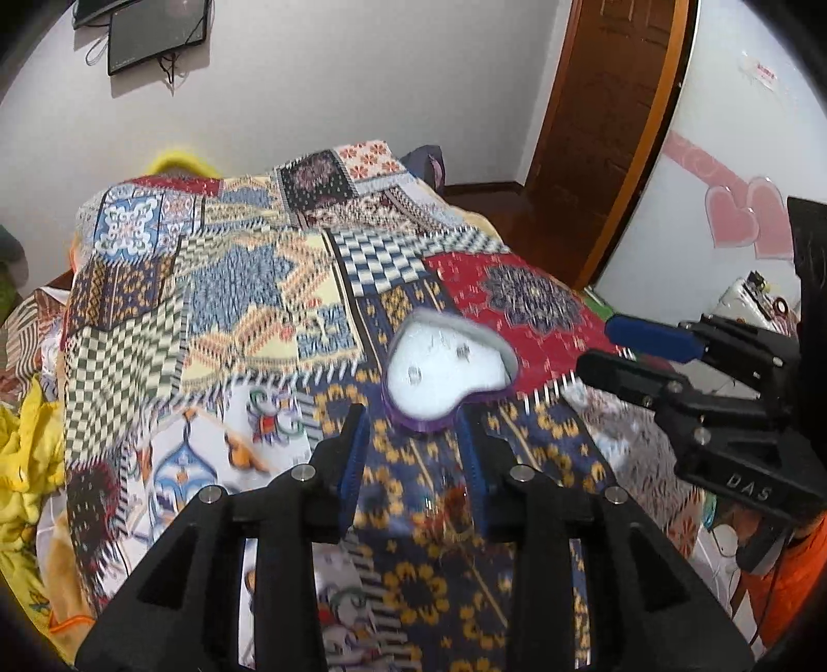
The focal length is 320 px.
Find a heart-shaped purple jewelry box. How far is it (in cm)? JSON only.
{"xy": [446, 374], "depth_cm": 22.7}
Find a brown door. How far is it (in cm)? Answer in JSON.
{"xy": [610, 104], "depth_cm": 113.0}
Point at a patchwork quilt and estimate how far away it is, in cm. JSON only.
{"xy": [248, 289], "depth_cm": 27.4}
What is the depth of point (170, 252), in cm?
37.2
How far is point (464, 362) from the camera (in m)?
0.23
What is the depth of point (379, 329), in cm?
27.9
